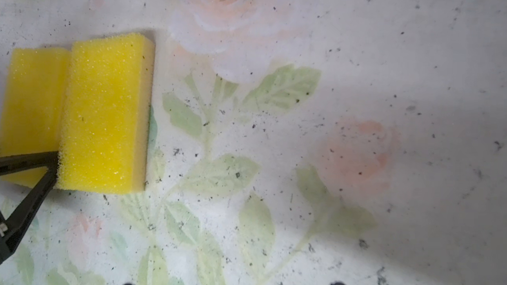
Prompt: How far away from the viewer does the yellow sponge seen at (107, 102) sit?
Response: Roughly 203 mm

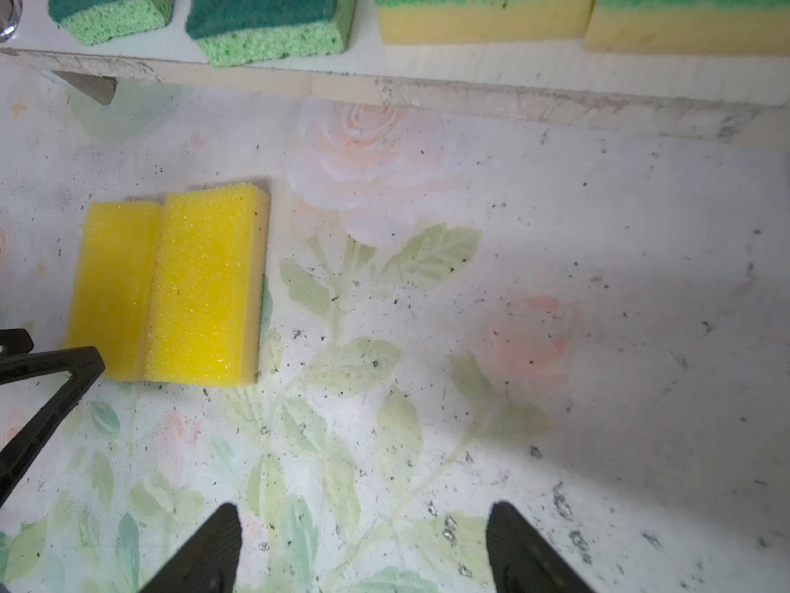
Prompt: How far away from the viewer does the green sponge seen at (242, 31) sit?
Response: Roughly 138 mm

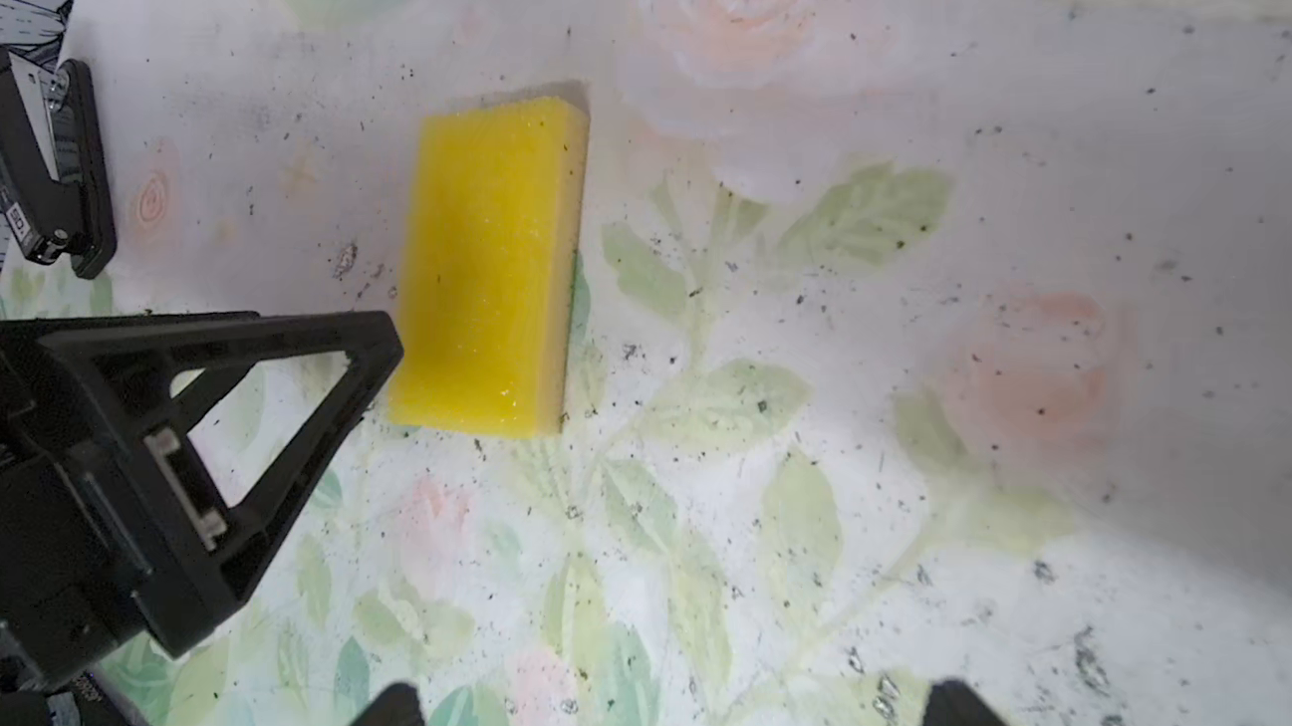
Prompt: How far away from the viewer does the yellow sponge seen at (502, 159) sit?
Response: Roughly 247 mm

